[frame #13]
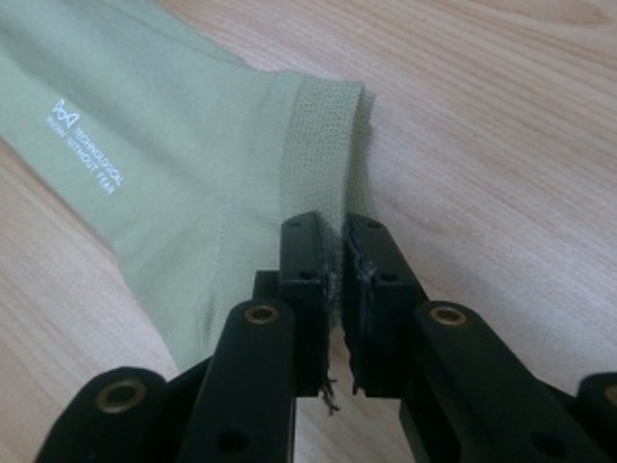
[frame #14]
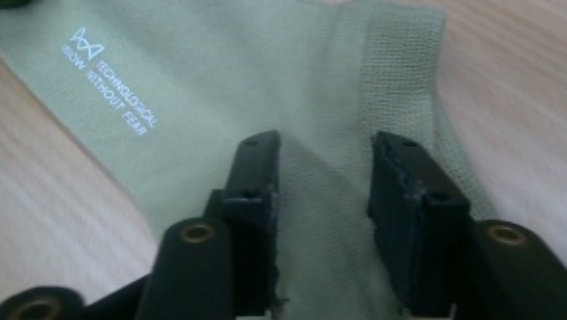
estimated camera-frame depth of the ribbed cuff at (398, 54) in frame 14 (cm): 9.6
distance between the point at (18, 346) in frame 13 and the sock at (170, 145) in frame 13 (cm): 8.7
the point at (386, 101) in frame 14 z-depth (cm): 9.7
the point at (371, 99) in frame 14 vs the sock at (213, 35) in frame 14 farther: sock at (213, 35) in frame 14
